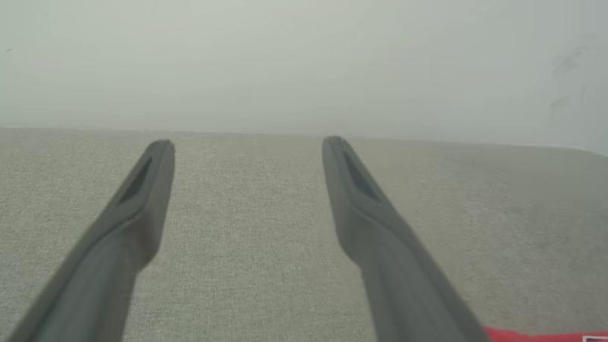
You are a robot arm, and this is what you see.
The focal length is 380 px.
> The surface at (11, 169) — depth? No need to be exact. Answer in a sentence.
From where the picture was taken, the surface at (11, 169) is about 35 cm away.
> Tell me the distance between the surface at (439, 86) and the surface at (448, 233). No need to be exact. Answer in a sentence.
The surface at (448, 233) lies at a distance from the surface at (439, 86) of about 45 cm.
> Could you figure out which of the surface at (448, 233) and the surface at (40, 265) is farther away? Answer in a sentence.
Comparing the surface at (40, 265) and the surface at (448, 233), the more distant object is the surface at (448, 233).
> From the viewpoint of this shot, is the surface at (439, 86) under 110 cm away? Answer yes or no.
Yes.
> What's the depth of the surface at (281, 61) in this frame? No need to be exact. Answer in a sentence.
The z-distance from the camera to the surface at (281, 61) is 64 cm.
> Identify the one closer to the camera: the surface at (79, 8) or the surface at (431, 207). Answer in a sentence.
Looking at the surface at (79, 8) and the surface at (431, 207), the camera sits closer to the surface at (431, 207).
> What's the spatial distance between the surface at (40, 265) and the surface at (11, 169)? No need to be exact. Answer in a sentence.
The distance separating the surface at (40, 265) and the surface at (11, 169) is roughly 15 cm.
